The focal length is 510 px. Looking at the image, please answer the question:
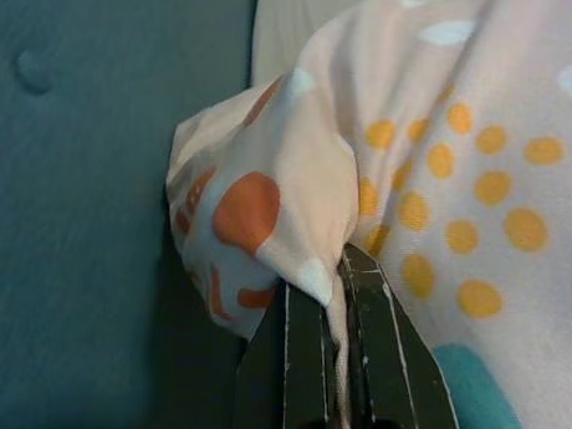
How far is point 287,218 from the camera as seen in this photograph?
0.296 ft

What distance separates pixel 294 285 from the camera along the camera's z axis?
8.4 cm

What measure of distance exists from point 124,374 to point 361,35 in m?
0.183

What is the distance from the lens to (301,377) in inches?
2.77

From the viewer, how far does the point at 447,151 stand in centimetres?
11.0

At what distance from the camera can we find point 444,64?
0.126m

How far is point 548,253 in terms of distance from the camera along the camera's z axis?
90 mm

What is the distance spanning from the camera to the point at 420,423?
65mm

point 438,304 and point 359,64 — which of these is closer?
point 438,304

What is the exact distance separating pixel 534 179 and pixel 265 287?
5.6cm

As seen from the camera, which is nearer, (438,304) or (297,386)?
(297,386)

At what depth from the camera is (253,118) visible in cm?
13.3

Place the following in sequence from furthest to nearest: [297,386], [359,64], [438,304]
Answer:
[359,64] → [438,304] → [297,386]

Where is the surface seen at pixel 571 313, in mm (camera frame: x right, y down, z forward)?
(48, 17, 84)

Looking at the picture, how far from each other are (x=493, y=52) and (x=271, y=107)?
0.181 feet

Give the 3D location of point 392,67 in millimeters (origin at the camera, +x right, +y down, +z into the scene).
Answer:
(27, -37, 128)

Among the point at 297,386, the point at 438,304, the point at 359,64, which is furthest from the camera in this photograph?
the point at 359,64

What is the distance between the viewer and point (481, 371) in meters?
0.085

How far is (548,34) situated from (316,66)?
2.28 inches

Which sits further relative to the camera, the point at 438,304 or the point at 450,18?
the point at 450,18

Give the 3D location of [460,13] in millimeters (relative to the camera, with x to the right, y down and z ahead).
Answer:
(48, -56, 139)

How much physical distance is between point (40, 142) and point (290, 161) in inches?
5.84
